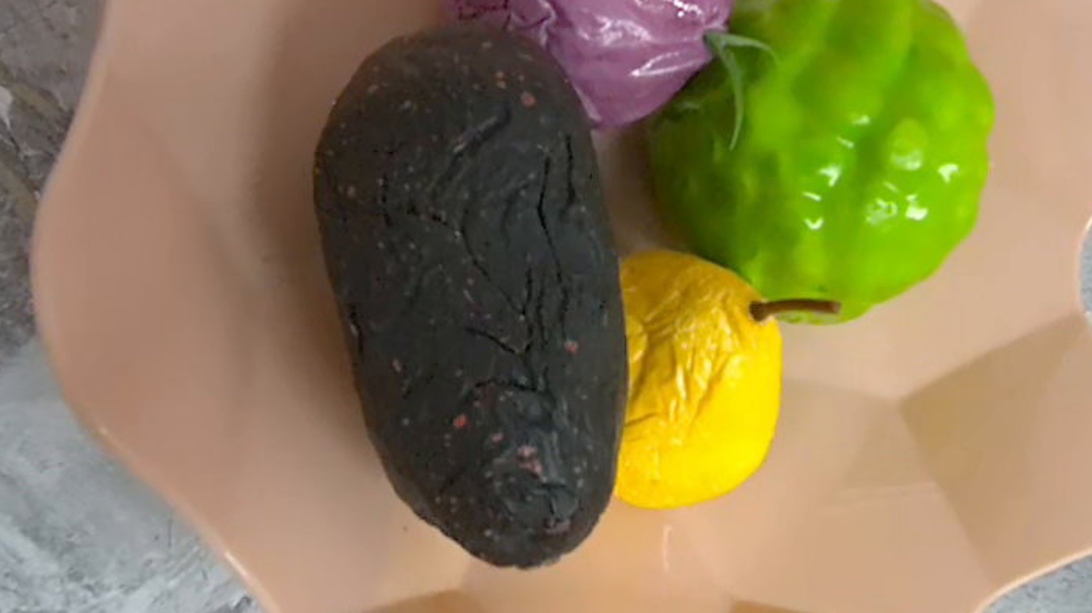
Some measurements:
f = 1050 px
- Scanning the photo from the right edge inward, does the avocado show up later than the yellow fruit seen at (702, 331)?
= yes
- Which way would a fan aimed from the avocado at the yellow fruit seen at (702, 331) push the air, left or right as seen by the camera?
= right
